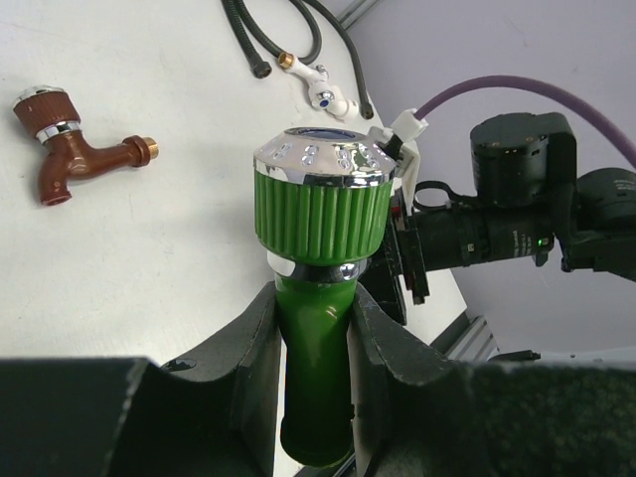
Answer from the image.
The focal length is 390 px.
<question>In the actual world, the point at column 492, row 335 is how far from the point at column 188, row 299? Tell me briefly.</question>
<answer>About 68.3 cm.</answer>
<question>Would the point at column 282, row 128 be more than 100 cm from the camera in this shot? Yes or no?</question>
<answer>No</answer>
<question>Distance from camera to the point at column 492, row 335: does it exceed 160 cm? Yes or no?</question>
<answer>No</answer>
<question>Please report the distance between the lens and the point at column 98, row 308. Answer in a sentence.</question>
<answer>It's roughly 28.3 cm from the lens.</answer>
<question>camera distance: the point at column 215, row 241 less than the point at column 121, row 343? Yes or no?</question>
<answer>No</answer>
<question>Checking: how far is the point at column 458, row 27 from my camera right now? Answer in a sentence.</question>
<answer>That's 75.1 cm.</answer>
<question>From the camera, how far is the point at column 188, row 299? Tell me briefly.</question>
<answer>About 33.9 cm from the camera.</answer>
